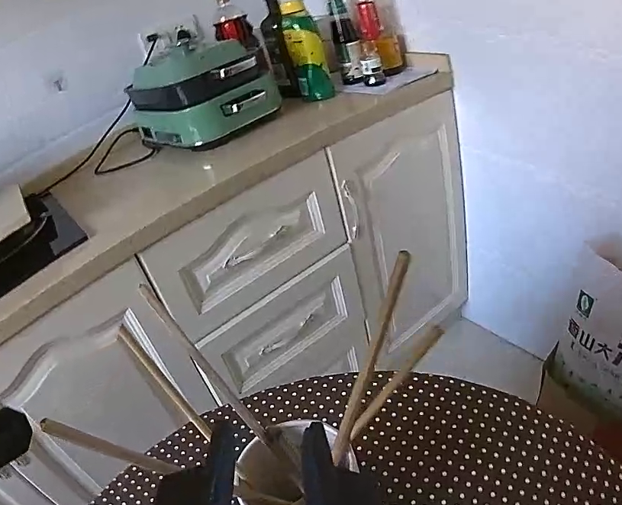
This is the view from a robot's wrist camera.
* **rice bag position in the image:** [617, 341]
